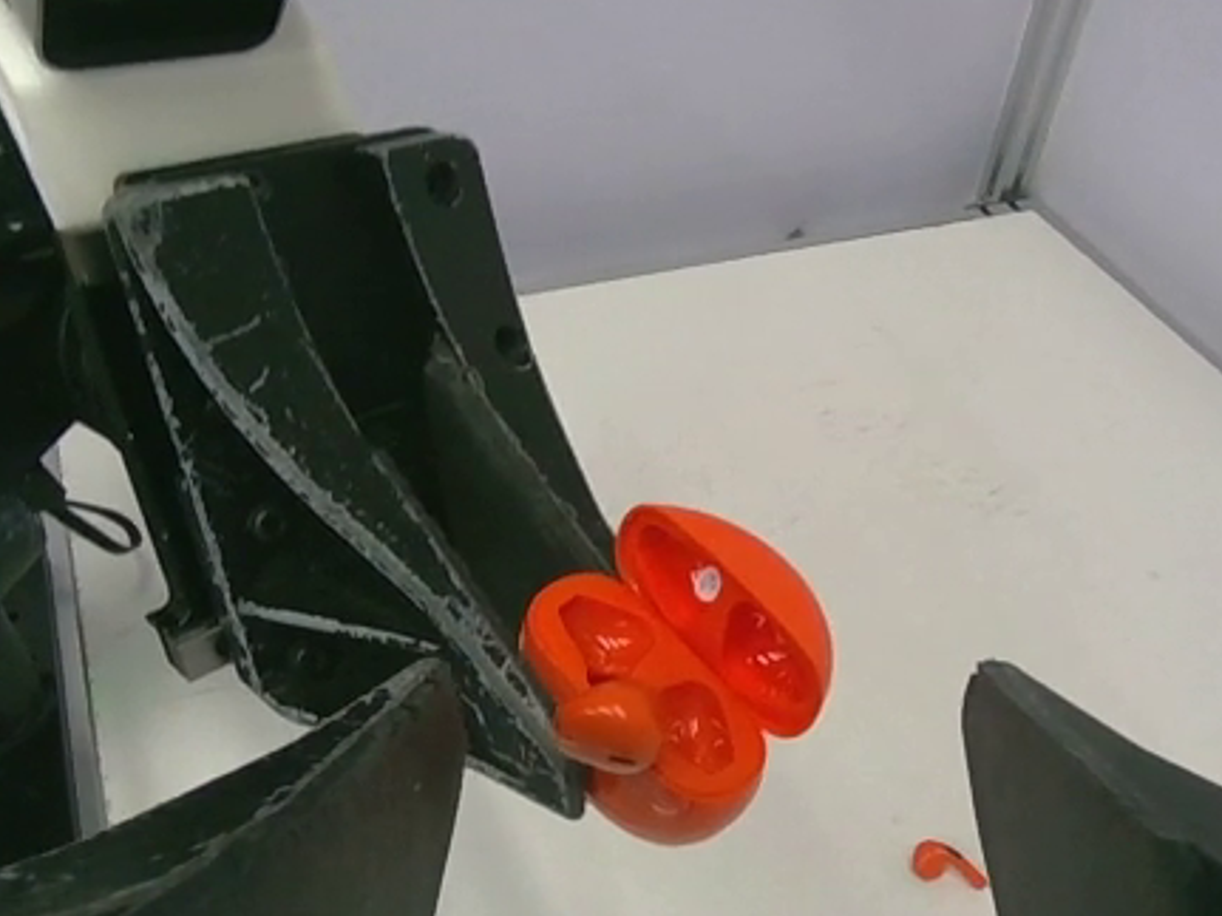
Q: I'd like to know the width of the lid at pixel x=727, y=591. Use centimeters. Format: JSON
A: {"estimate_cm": 2.1}
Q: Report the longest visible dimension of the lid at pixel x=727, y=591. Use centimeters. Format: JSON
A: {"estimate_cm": 4.3}
